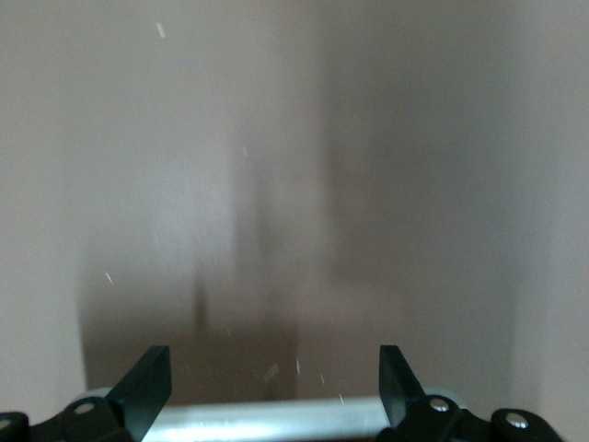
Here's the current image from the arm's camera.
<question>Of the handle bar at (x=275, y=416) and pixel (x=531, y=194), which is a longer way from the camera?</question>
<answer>pixel (x=531, y=194)</answer>
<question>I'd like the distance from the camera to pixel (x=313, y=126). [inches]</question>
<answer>10.5</answer>
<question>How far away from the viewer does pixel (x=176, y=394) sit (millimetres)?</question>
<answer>290</answer>
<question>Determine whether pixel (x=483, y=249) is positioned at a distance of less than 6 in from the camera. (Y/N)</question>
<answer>N</answer>
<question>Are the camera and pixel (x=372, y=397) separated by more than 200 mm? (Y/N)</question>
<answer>Y</answer>
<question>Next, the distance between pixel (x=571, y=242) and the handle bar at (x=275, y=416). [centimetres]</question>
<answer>27.1</answer>
